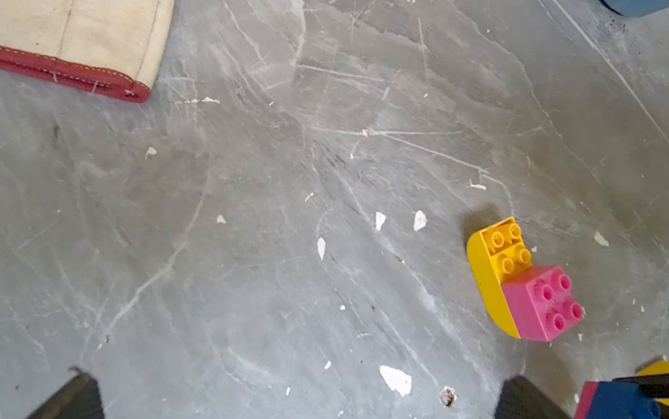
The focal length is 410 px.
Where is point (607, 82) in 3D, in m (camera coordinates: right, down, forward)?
(0.245, -0.110, 0.391)

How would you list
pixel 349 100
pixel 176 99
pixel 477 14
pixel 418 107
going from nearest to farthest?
pixel 176 99 < pixel 349 100 < pixel 418 107 < pixel 477 14

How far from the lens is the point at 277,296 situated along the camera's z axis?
22.5 centimetres

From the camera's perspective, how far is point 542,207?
32.6 cm

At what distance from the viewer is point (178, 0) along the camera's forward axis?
0.735 feet

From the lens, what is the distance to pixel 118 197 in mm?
196

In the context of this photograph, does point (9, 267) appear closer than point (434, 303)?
Yes

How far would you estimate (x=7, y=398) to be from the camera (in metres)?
0.167

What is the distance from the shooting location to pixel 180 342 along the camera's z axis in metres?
0.200

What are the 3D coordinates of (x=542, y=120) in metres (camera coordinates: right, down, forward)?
(0.165, -0.069, 0.344)

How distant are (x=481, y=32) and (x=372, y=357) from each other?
0.813 ft

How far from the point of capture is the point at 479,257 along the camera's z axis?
0.908 feet

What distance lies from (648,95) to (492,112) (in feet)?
0.675

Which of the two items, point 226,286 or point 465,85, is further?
point 465,85

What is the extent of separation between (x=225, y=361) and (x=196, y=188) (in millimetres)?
84

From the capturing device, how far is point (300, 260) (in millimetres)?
234

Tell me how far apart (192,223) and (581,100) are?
34.3cm
